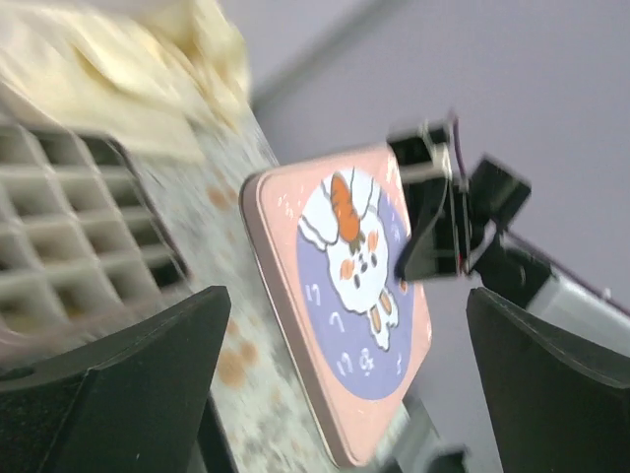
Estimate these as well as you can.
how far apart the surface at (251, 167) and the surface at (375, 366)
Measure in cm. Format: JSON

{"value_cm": 58.5}

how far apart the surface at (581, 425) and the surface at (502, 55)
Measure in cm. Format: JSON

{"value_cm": 83.2}

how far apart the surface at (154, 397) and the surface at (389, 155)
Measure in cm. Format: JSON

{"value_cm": 29.8}

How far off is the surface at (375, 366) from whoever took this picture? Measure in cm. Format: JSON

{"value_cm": 28.0}

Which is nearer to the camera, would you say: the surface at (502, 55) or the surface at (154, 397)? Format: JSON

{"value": "surface at (154, 397)"}

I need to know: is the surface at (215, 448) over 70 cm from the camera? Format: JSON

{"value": false}

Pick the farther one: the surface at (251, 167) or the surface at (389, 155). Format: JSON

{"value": "surface at (251, 167)"}

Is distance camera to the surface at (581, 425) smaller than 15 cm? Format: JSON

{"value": true}

